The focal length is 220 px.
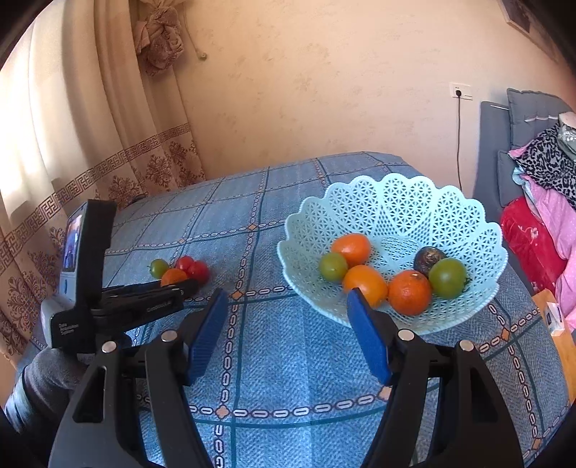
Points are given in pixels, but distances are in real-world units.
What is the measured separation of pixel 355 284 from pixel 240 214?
249mm

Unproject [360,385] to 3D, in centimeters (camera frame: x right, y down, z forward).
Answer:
(5.6, 11.0, 12.9)

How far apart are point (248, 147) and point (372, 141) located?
64.7 centimetres

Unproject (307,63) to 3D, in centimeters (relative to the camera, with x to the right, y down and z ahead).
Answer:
(10.7, -81.6, 81.1)

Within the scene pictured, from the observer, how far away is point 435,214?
0.217 meters

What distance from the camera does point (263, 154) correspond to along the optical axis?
3.611 feet

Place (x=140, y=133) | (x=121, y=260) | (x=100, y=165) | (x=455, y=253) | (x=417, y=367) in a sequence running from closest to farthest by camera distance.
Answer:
1. (x=417, y=367)
2. (x=455, y=253)
3. (x=121, y=260)
4. (x=100, y=165)
5. (x=140, y=133)

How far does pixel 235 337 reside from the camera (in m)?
0.190

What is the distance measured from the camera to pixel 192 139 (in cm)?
101.6

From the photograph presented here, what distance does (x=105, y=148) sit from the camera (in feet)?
1.669

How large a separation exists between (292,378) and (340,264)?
10.5cm

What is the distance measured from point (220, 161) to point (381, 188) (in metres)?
1.051

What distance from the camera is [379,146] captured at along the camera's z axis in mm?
1024

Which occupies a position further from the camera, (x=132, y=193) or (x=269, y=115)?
(x=269, y=115)

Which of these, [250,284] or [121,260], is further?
[121,260]

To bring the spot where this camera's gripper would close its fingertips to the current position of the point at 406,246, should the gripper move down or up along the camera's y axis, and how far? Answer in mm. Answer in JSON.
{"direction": "up", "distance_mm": 25}

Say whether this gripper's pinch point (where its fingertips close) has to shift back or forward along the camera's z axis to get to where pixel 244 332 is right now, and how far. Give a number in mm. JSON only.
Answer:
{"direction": "forward", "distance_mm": 63}

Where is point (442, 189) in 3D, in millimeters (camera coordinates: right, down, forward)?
(185, -54, 209)

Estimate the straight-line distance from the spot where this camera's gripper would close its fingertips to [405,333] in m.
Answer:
0.074

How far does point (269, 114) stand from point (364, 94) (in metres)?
0.487

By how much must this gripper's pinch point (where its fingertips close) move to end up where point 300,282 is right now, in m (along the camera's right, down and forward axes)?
(0.011, -0.001, 0.037)

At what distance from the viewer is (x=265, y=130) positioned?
1026 mm

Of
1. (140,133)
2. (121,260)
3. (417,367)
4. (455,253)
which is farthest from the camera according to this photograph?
(140,133)

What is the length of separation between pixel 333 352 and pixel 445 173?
1377 millimetres

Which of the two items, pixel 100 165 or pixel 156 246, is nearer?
pixel 156 246

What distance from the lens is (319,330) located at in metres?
0.178

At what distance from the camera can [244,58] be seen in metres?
0.804
